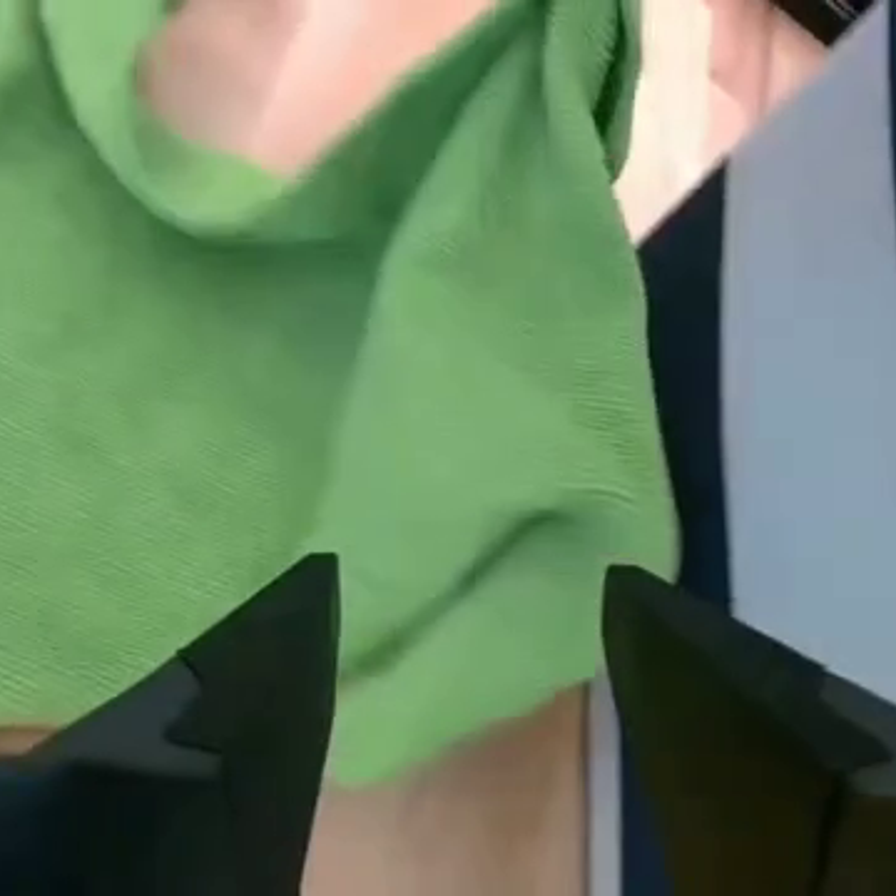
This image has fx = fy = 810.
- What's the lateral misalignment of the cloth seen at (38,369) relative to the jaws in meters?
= left by 0.119
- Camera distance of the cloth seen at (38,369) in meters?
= 0.242
